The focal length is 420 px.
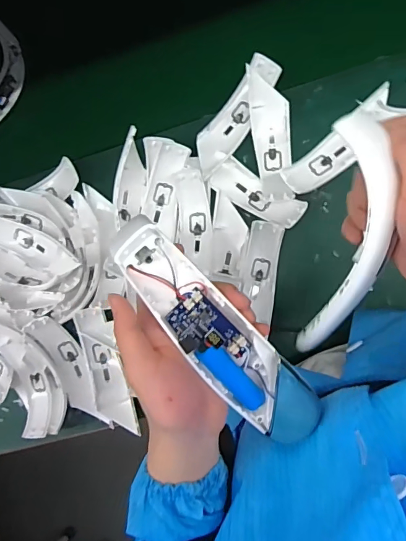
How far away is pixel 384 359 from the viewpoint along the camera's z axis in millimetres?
430

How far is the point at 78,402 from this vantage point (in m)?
0.633

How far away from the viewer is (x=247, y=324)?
30.2 cm

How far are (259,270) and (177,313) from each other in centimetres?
31.2

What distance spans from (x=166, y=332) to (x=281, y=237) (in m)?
0.303

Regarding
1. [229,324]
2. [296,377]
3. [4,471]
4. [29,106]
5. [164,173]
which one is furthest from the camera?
[4,471]

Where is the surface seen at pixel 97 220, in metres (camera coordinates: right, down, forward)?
(-0.151, -0.071, 0.605)

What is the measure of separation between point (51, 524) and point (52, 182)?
1.288m

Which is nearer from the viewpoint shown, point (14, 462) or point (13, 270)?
point (13, 270)

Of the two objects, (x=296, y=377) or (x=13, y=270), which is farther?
(x=13, y=270)

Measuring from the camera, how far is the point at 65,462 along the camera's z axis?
149.1 centimetres

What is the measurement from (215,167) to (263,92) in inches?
4.91

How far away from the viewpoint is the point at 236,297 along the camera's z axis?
30.0 cm

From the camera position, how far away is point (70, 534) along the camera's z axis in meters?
1.432

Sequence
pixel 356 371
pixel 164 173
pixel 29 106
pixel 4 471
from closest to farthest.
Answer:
pixel 356 371 < pixel 164 173 < pixel 29 106 < pixel 4 471

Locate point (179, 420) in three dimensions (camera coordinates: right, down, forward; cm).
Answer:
(-1.5, 9.5, 26.7)

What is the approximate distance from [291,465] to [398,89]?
0.499 metres

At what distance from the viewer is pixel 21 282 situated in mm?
607

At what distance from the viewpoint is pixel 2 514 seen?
136.3cm

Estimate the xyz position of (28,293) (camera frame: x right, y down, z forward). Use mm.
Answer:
(-241, 32, 584)

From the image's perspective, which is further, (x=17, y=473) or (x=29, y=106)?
(x=17, y=473)

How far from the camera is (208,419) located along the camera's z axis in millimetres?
289

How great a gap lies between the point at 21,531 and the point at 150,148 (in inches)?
54.40
